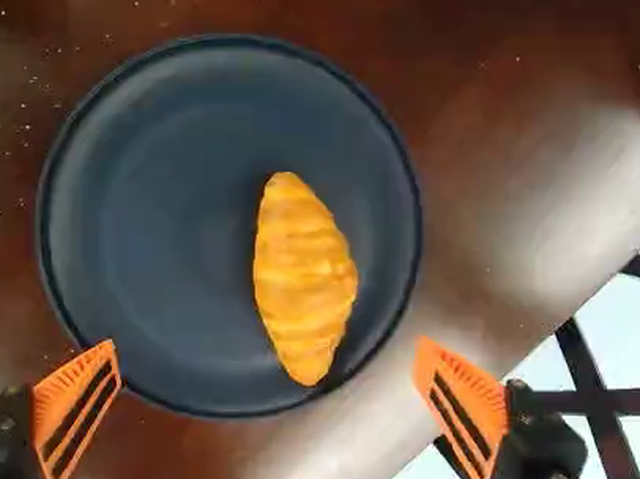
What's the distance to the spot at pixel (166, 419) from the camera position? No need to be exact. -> About 27 centimetres.
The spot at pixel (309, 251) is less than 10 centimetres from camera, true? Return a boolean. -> False
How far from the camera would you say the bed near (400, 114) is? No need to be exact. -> I can't spot any bed.
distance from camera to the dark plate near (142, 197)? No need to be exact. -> It's 24 centimetres away.
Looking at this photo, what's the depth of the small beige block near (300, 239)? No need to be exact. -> I don't see any small beige block in this image.
